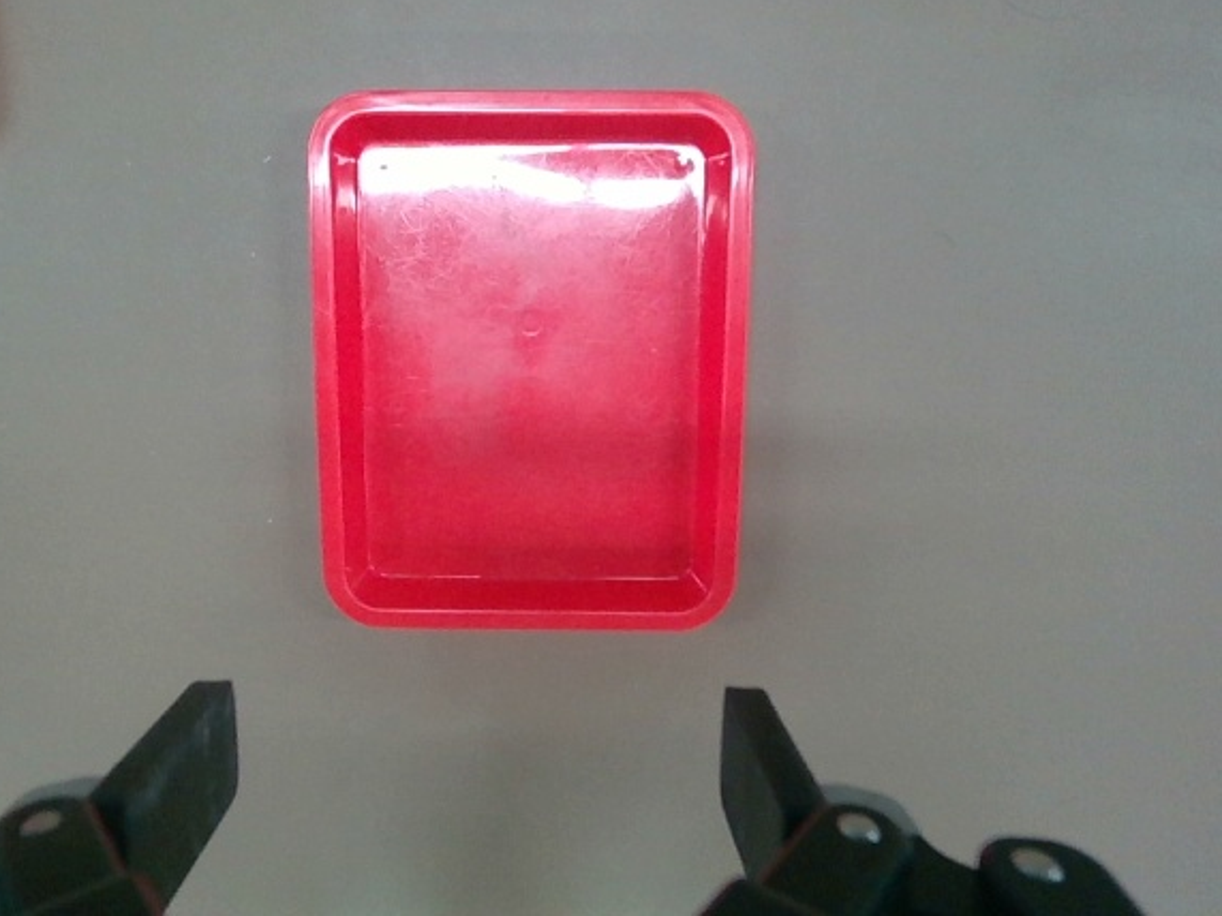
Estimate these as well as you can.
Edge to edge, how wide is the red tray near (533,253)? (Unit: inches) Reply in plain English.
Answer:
Around 10 inches, I'd say.
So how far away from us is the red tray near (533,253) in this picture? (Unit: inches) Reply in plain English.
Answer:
Roughly 21 inches.
